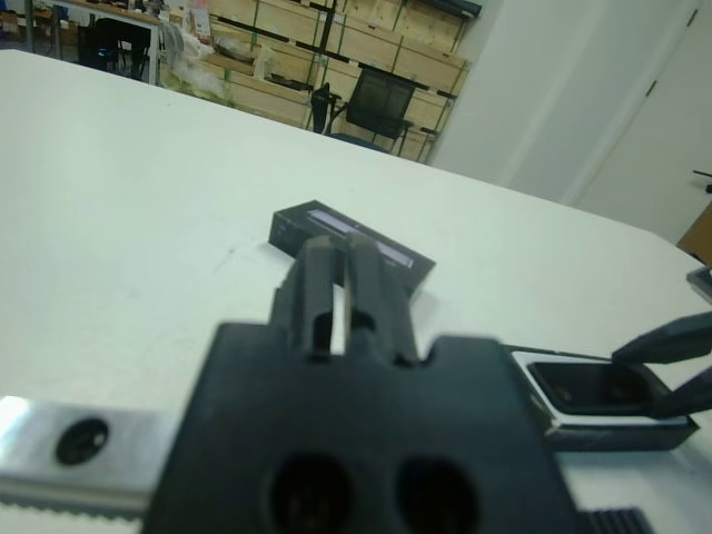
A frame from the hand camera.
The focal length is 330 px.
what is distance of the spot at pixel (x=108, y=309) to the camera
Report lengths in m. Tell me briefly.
Roughly 0.15 m.
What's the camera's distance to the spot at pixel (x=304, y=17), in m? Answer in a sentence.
The depth is 2.28 m.
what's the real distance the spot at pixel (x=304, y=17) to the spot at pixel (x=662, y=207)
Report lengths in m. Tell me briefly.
Roughly 2.59 m in a straight line.
